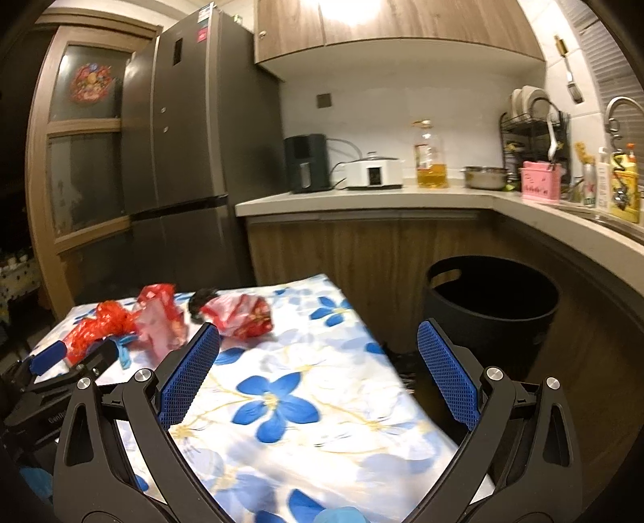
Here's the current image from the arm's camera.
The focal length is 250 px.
Operator: What distance separates point [283, 432] from the camera, in cm? Round it. Number only.
Robot: 19
Operator: How much further from the camera does point [184, 92] appear to be than point [479, 308], in cm? Round it. Number only.
Robot: 32
Operator: What's the depth of point [333, 303] in this frame, in cm? Round it. Number only.
Robot: 45
Operator: Is point [379, 163] out past 40 cm from the camera? (Y/N)
Robot: Y
Operator: At what distance from the camera does point [153, 271] appear, in cm? Round it. Number only.
Robot: 108
Operator: Now find how far point [153, 271] is from point [363, 137]. Report lengths in cm. Round it. Number only.
Robot: 136
Operator: Distance of point [363, 137] from the lens, in cm? Round it. Number only.
Robot: 124
Operator: Report the point-to-point distance between point [184, 92] and point [333, 303]. Report lengths in cm. Round it. Number only.
Robot: 98
